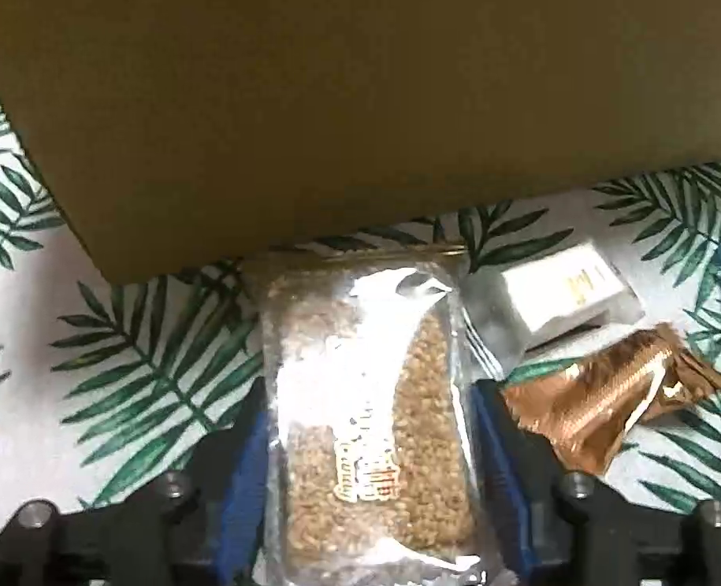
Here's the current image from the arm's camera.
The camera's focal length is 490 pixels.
**At which pixel can you see the copper foil packet, and how far away, in meters? (Use null if it's out of view.)**
603,395, 0.115 meters

**Point to a white packet, then give the depth in meters. (Use null if it's out of view.)**
568,297, 0.132 meters

